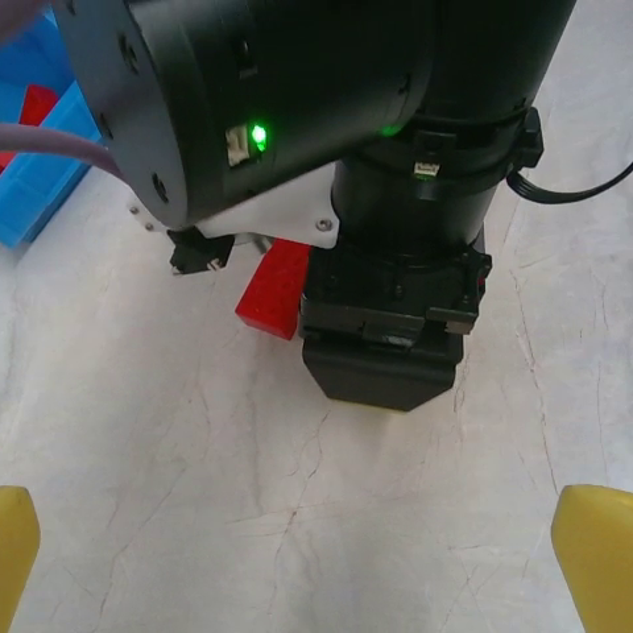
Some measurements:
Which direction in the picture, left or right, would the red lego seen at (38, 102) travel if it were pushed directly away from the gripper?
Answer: Left
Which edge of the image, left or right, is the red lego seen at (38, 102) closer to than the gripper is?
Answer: Left
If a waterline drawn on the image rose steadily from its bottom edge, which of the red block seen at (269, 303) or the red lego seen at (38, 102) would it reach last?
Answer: The red lego
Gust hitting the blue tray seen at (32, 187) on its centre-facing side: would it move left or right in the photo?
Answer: Left
